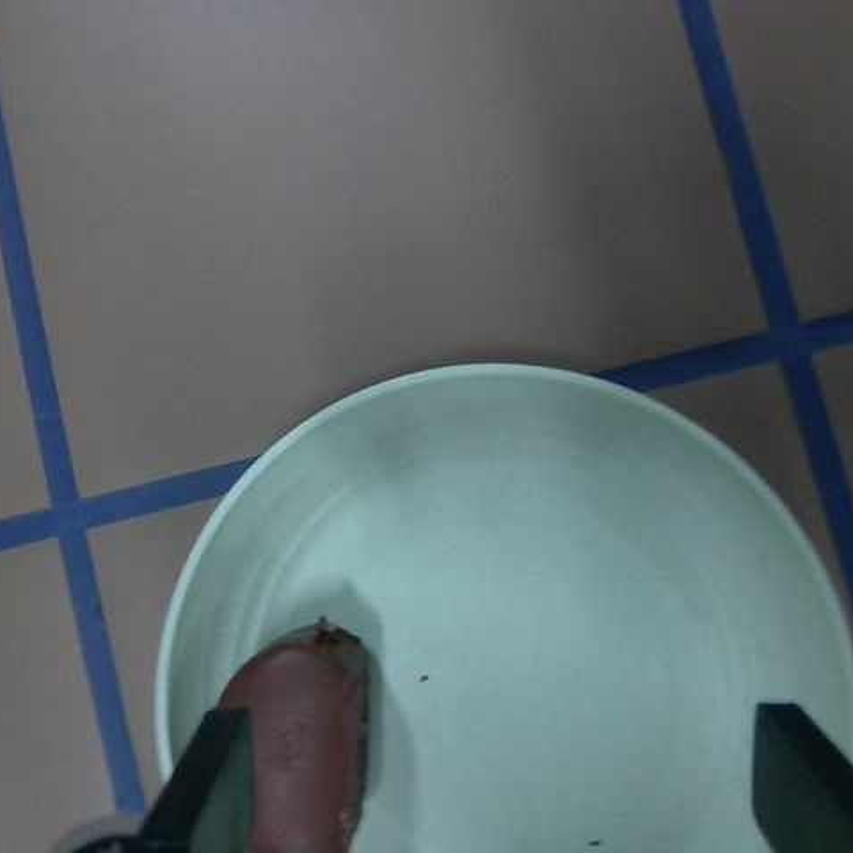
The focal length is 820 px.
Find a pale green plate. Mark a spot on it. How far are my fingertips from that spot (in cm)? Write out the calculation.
Where the fingertips would meet: pixel (496, 724), depth ≈ 16.0 cm
Pale green plate: pixel (576, 587), depth ≈ 25.4 cm
Ahead = object depth − fingertip depth = 25.4 − 16.0 = 9.4 cm
Right of the fingertips ≈ 3.2 cm
Down from the fingertips ≈ -0.8 cm
Straight-line distance = √(ahead² + right² + down²) = √(9.4² + 3.2² + (-0.8)²) = 10.0 cm
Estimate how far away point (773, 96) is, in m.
0.262
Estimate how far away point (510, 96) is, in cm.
26.9
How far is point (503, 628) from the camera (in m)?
0.256
